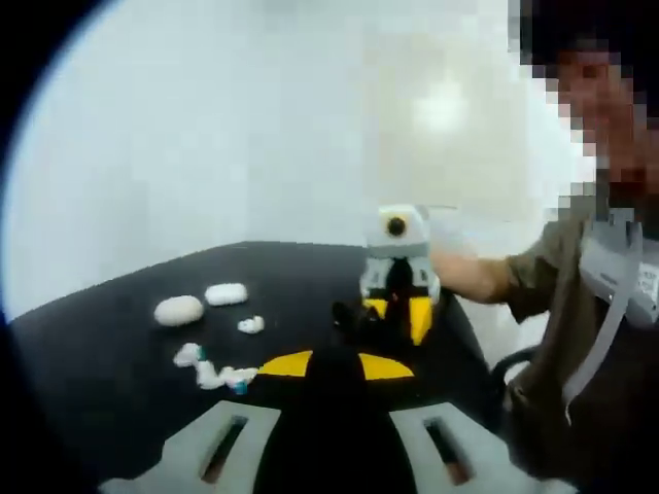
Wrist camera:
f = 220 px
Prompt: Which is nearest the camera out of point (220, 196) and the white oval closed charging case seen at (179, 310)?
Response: I'd say the white oval closed charging case seen at (179, 310).

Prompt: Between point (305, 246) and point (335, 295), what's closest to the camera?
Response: Looks like point (335, 295).

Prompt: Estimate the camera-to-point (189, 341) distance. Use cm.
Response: Roughly 17.4 centimetres from the viewpoint.

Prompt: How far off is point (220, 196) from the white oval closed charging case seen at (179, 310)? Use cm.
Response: Approximately 61.9 centimetres.

